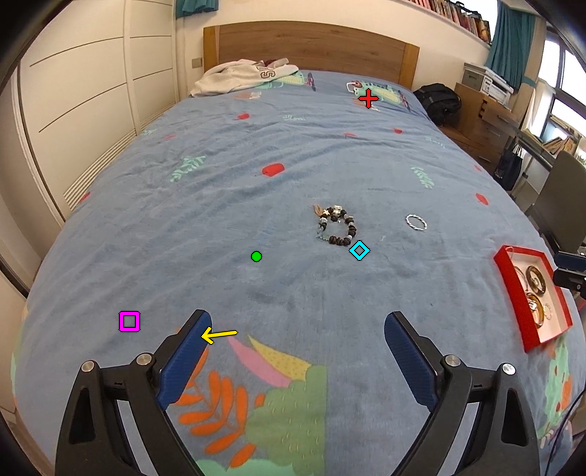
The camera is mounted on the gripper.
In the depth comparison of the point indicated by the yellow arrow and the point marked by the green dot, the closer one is the point indicated by the yellow arrow.
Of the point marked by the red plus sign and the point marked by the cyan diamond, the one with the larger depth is the point marked by the red plus sign.
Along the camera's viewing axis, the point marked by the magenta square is 208 mm out.
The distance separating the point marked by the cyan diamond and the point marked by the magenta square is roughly 314 mm.
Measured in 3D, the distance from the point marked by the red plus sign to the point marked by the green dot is 1173 mm.
